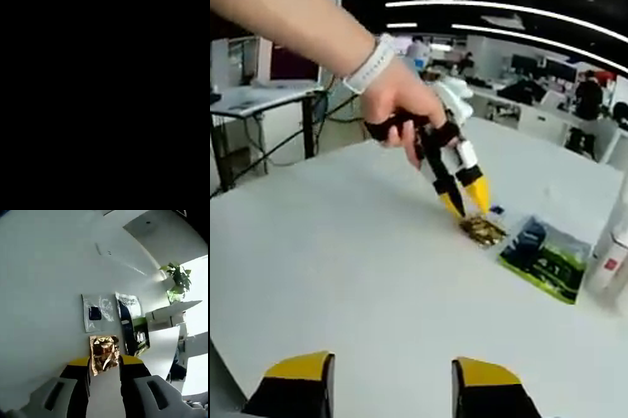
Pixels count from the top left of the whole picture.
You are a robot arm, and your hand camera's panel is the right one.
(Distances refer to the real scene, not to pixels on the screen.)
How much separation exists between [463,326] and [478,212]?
0.21m

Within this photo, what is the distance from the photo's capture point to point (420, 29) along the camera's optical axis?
4.86 metres

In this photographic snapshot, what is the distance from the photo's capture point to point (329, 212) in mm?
365

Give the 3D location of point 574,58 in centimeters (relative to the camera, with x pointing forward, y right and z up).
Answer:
(433.6, 338.8, 329.1)

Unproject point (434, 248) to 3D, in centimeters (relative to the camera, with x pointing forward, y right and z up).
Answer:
(32.6, 2.0, -4.9)

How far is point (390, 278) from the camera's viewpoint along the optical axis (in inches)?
10.76

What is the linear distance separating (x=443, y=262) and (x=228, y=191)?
0.39 m

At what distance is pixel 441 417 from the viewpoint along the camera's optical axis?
0.504ft

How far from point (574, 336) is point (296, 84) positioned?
806 mm

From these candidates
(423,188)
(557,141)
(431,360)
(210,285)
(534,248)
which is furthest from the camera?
(557,141)

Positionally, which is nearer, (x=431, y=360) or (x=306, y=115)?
(x=431, y=360)

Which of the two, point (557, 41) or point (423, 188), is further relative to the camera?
point (557, 41)

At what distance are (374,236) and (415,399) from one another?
0.682 feet

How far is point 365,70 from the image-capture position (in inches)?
9.30

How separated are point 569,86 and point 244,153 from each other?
5.04 meters

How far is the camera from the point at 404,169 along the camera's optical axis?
520 mm

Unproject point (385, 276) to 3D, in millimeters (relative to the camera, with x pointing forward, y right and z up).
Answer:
(275, -35, -72)

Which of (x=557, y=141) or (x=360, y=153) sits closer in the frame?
(x=360, y=153)

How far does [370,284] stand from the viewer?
263 millimetres

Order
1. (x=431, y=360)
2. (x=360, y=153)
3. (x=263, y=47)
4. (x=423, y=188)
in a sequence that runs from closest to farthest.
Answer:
(x=431, y=360) < (x=423, y=188) < (x=360, y=153) < (x=263, y=47)

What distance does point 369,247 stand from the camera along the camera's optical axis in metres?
0.31

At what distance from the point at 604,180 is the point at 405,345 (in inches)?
32.52

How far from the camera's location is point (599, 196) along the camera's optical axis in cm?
57.8
